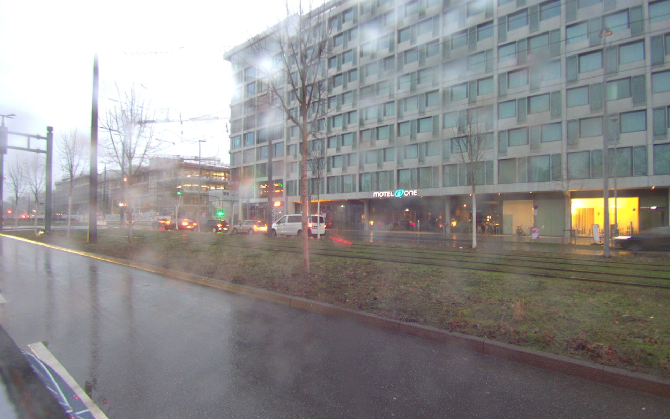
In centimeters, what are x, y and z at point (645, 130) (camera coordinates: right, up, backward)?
(2504, 602, -2763)

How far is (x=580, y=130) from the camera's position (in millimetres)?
30602

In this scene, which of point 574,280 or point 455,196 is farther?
point 455,196

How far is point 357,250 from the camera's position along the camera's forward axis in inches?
559

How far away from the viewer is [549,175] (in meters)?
32.1

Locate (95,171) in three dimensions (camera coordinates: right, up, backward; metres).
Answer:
(-11.84, 1.78, -17.55)

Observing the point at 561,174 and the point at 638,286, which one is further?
the point at 561,174

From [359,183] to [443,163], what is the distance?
11.7 metres

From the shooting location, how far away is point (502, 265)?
375 inches

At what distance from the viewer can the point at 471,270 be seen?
27.8 feet

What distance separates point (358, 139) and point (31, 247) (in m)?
36.1

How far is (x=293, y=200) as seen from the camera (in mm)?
54211

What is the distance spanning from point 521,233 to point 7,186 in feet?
165

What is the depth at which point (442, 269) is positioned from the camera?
8564 mm

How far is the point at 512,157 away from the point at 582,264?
89.1ft

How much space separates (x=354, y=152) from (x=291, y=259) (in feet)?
122

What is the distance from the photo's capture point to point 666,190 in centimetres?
2830

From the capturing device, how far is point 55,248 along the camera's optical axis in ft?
53.1

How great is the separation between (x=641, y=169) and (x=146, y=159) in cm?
3512

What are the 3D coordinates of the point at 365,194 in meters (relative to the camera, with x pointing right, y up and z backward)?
(4.62, 1.72, -45.19)

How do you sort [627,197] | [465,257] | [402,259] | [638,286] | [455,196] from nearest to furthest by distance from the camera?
[638,286] < [402,259] < [465,257] < [627,197] < [455,196]

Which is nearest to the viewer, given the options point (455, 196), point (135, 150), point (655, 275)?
point (655, 275)
